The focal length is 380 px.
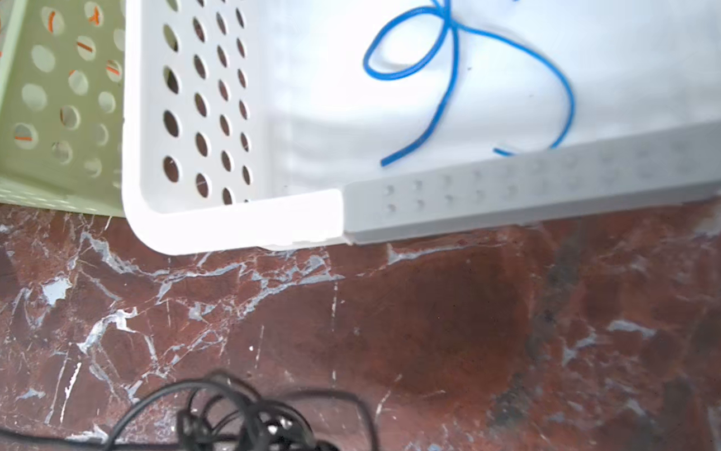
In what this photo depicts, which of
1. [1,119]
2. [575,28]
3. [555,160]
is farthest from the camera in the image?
[575,28]

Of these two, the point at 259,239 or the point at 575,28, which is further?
the point at 575,28

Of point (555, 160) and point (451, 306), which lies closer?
point (555, 160)

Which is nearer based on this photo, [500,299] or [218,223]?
[218,223]

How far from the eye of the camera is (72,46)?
155 millimetres

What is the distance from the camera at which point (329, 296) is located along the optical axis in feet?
0.568

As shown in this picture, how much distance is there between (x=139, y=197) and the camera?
105 millimetres

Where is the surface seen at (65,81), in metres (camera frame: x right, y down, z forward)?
(-0.123, -0.055, 0.154)

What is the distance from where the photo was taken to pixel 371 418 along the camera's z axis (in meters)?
0.158

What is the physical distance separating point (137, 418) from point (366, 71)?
0.655 ft

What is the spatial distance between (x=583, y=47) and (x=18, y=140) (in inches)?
8.85

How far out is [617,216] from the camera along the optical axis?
157mm

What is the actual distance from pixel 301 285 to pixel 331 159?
5.8 cm

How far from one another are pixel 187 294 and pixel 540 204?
0.170 m

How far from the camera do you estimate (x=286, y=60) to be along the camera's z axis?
0.659ft

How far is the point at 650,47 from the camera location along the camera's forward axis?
164 mm

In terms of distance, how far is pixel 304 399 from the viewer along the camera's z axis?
16.5cm

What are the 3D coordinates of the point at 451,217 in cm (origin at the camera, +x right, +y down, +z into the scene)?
(2.0, -0.1, 8.7)

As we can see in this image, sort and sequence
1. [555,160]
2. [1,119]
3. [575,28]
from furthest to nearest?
[575,28]
[1,119]
[555,160]

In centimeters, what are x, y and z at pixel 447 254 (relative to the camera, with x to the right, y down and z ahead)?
(3.7, 1.3, 16.7)

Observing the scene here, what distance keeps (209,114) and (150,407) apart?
0.461 ft

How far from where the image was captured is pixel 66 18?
0.496 feet

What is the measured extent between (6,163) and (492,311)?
0.636ft
